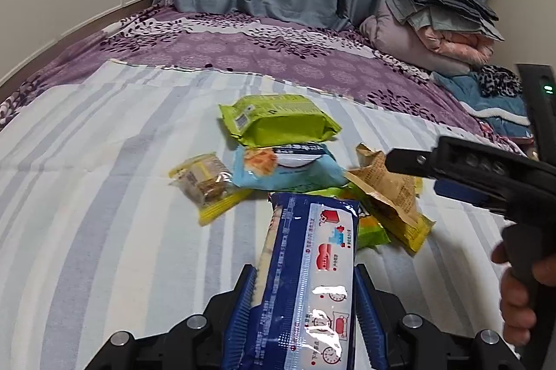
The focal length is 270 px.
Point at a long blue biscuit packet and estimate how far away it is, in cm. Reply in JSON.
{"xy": [299, 357], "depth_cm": 8.1}
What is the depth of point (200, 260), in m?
0.191
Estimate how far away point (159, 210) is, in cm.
21.0
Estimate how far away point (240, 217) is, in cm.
22.8
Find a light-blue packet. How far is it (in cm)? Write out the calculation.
Location: (301, 168)
Edges: (233, 170), (339, 166)
Size in the image = sqrt((339 - 233)**2 + (170 - 166)**2) = 106 px
Physical size ~ 9.7 cm
Distance from the camera = focal length * physical size / size in the image = 270 * 9.7 / 106 = 24.7 cm
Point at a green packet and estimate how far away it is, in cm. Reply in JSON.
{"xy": [260, 121], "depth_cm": 29.1}
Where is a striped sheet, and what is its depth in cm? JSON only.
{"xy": [80, 244], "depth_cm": 16.2}
